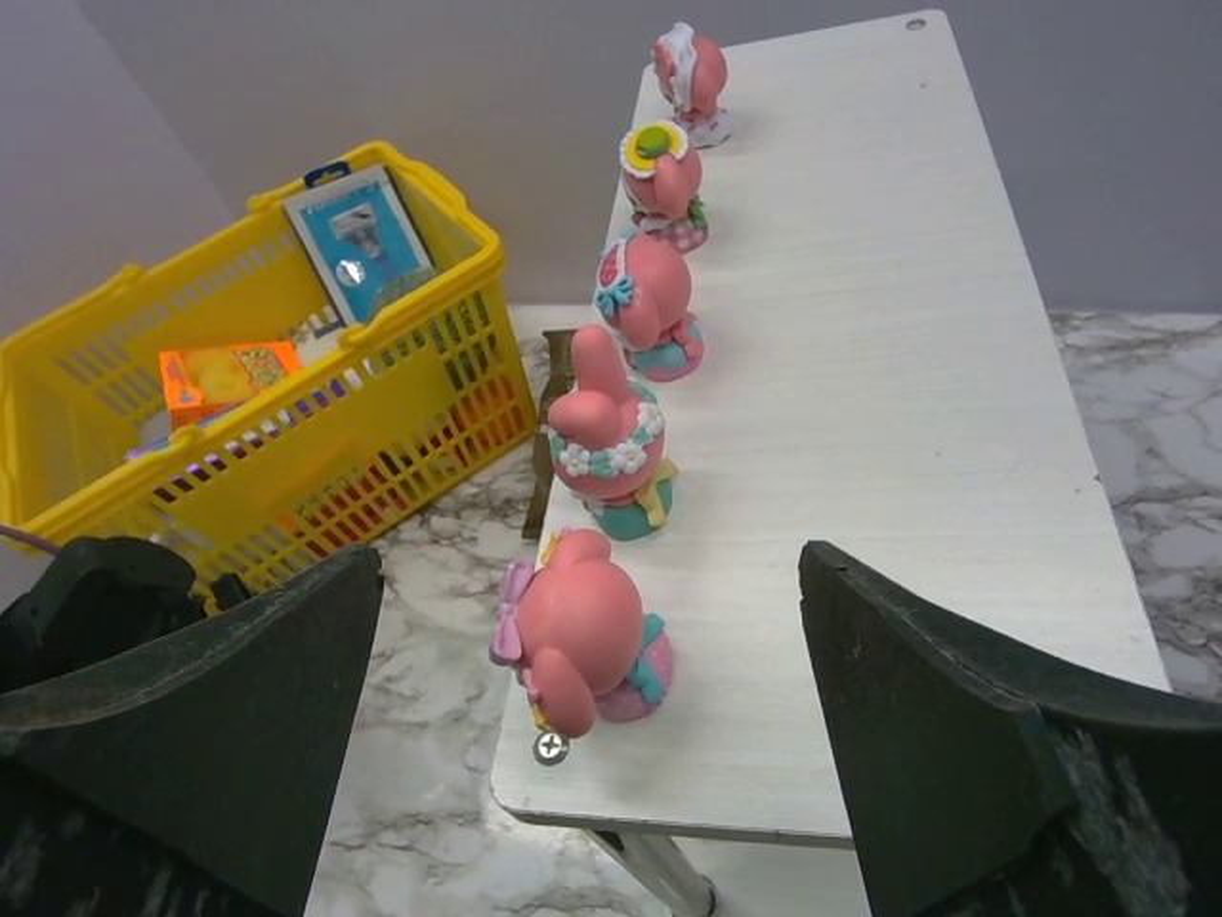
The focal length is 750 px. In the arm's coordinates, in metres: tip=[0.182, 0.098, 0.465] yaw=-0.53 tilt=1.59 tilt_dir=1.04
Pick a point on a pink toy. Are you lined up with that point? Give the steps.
Pink toy: pixel (587, 654)
Spot straight below the gripper: (679, 752)
Gap right in the picture ~ -0.015 m
Gap up in the picture ~ 0.011 m
Picture right, in the arm's axes = (cos(yaw), sin(yaw)) = (cos(-0.53), sin(-0.53)) = (0.863, -0.506)
Picture up, in the arm's axes = (-sin(yaw), cos(yaw)) = (0.506, 0.863)
Move = gap right * picture right + gap up * picture up = -0.015 * (0.863, -0.506) + 0.011 * (0.506, 0.863) = (-0.007, 0.017) m
Target = tip + move = (0.182, 0.098) + (-0.007, 0.017) = (0.175, 0.115) m
Distance to move = sqrt((-0.007)**2 + 0.017**2) = 0.018 m
Lined up (within 0.02 m)? 0.018 < 0.02, so yes
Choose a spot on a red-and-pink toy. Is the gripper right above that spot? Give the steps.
Red-and-pink toy: pixel (642, 287)
Spot straight below the gripper: (679, 752)
Gap right in the picture ~ 0.006 m, after correcting for the viewing angle (in raw pixels, the point is left of the landing spot)
Gap up in the picture ~ 0.160 m
Picture right, in the arm's axes = (cos(yaw), sin(yaw)) = (cos(-0.53), sin(-0.53)) = (0.863, -0.506)
Picture up, in the arm's axes = (-sin(yaw), cos(yaw)) = (0.506, 0.863)
Move = gap right * picture right + gap up * picture up = 0.006 * (0.863, -0.506) + 0.160 * (0.506, 0.863) = (0.086, 0.135) m
Target = tip + move = (0.182, 0.098) + (0.086, 0.135) = (0.268, 0.233) m
Distance to move = sqrt(0.086**2 + 0.135**2) = 0.160 m
Lined up (within 0.02 m)? 0.160 >= 0.02, so no
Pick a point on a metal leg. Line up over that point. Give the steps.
Metal leg: pixel (652, 858)
Spot straight below the gripper: (679, 752)
Gap right in the picture ~ -0.039 m
Gap up in the picture ~ 0.007 m, after correcting for the viewing angle (in raw pixels, the point is below the landing spot)
Picture right, in the arm's axes = (cos(yaw), sin(yaw)) = (cos(-0.53), sin(-0.53)) = (0.863, -0.506)
Picture up, in the arm's axes = (-sin(yaw), cos(yaw)) = (0.506, 0.863)
Move = gap right * picture right + gap up * picture up = -0.039 * (0.863, -0.506) + 0.007 * (0.506, 0.863) = (-0.030, 0.026) m
Target = tip + move = (0.182, 0.098) + (-0.030, 0.026) = (0.152, 0.124) m
Distance to move = sqrt((-0.030)**2 + 0.026**2) = 0.040 m
Lined up to begin with (within 0.02 m)? 0.040 >= 0.02, so no
